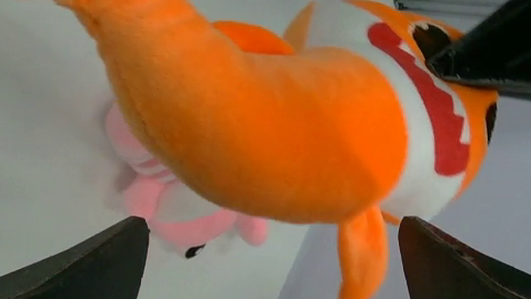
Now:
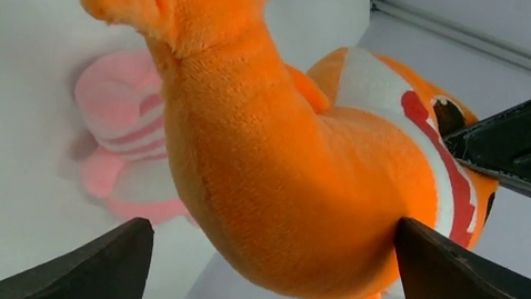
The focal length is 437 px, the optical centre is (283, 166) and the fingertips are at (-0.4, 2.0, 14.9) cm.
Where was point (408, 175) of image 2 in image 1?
[356, 90]
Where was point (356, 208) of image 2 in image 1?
[286, 119]
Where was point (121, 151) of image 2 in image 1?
[155, 174]
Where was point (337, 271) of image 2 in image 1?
[287, 181]
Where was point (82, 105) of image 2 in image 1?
[111, 135]
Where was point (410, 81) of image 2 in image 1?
[380, 14]
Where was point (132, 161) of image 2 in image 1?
[167, 183]
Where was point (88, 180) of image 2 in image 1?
[132, 207]
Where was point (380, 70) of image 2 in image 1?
[346, 11]
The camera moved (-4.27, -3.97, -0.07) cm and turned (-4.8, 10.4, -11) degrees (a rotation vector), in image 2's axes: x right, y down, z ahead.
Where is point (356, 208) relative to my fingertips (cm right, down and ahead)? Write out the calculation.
In image 1: (286, 119)
Lens distortion: small
Corrected for the turn = (286, 119) rotated by (4.8, -10.4, 11) degrees = (219, 75)
Disparity in x = 219 - 356 = -137 px
Pixels from centre = 219 - 283 = -64 px
Depth = (focal length * move right - pixels from centre * move ahead) / disparity = (437 * (-4.27) - (-64) * (-0.07)) / (-137) = (-1865.99 - 4.48) / (-137) = -1870.47 / (-137) = 13.7 cm
Right of the camera = (x - centre x) * depth / focal length = (356 - 283) * 13.7 / 437 = 2.3 cm
Down from the camera = (y - centre y) * depth / focal length = (208 - 166) * 13.7 / 437 = 1.3 cm
Offset = (right, down, depth) - fingertips = (2.3, 1.3, 13.7) - (-0.4, 2.0, 14.9) = (2.7, -0.7, -1.2) cm
Would closing now pinch that exact spot? maybe
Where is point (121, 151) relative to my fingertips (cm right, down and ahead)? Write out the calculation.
In image 1: (155, 174)
Lens distortion: small
Corrected for the turn = (155, 174) rotated by (4.8, -10.4, 11) degrees = (67, 102)
Disparity in x = 67 - 121 = -54 px
Pixels from centre = 67 - 283 = -216 px
Depth = (focal length * move right - pixels from centre * move ahead) / disparity = (437 * (-4.27) - (-216) * (-0.07)) / (-54) = (-1865.99 - 15.12) / (-54) = -1881.11 / (-54) = 34.8 cm
Right of the camera = (x - centre x) * depth / focal length = (121 - 283) * 34.8 / 437 = -12.9 cm
Down from the camera = (y - centre y) * depth / focal length = (151 - 166) * 34.8 / 437 = -1.2 cm
Offset = (right, down, depth) - fingertips = (-12.9, -1.2, 34.8) - (-0.4, 2.0, 14.9) = (-12.5, -3.2, 19.9) cm
Would closing now pinch that exact spot? no
